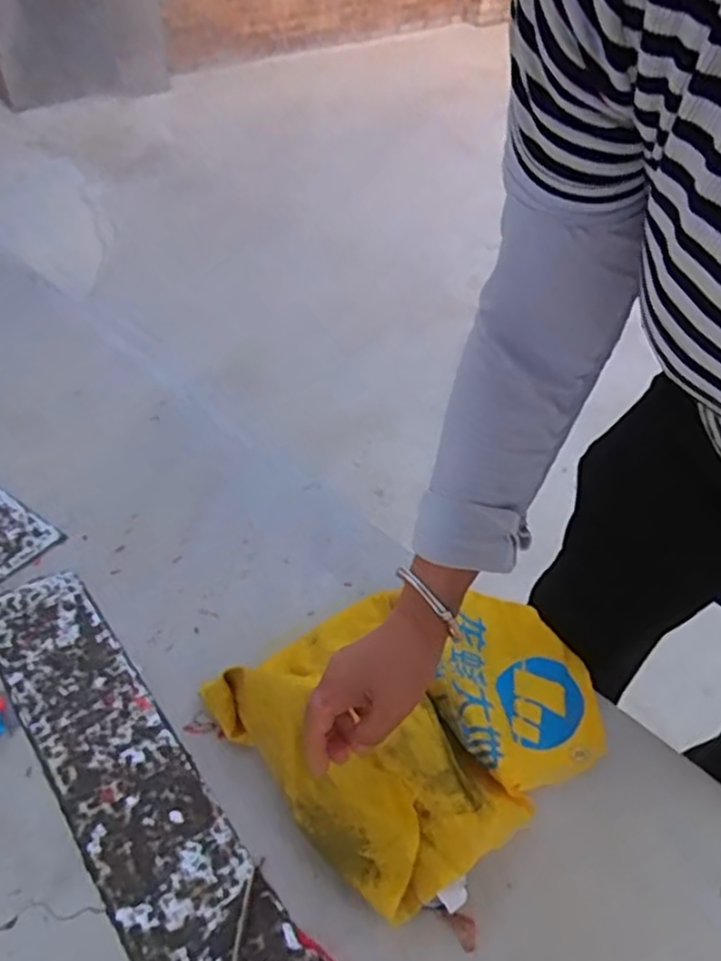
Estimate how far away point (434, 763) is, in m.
0.57
